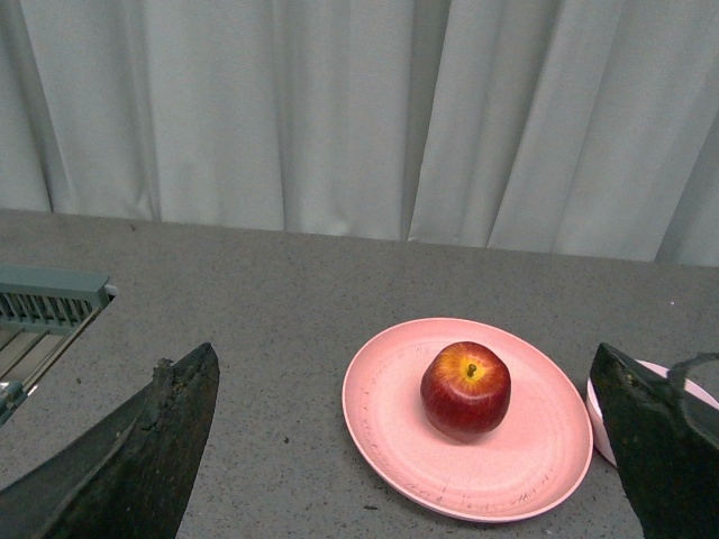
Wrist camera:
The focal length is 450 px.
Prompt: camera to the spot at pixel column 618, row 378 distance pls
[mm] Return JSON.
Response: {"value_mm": 89}

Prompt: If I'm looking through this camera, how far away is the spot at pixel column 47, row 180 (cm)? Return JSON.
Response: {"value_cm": 74.8}

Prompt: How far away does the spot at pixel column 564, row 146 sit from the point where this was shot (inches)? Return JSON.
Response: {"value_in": 24.0}

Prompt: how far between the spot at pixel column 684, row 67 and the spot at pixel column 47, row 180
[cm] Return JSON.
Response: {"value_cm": 95.7}

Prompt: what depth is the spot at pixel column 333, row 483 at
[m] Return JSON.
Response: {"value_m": 0.376}

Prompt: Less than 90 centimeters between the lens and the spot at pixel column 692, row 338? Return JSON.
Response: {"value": true}

